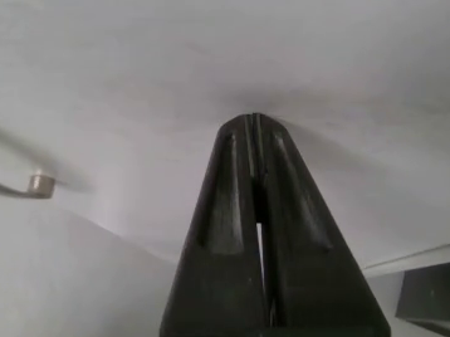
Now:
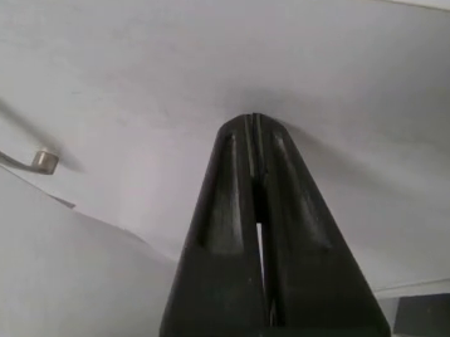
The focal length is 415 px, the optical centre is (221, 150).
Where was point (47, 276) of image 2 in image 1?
[48, 264]
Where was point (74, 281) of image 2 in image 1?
[76, 269]
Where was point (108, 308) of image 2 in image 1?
[110, 296]
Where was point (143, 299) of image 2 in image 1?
[145, 287]
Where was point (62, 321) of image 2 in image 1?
[63, 309]
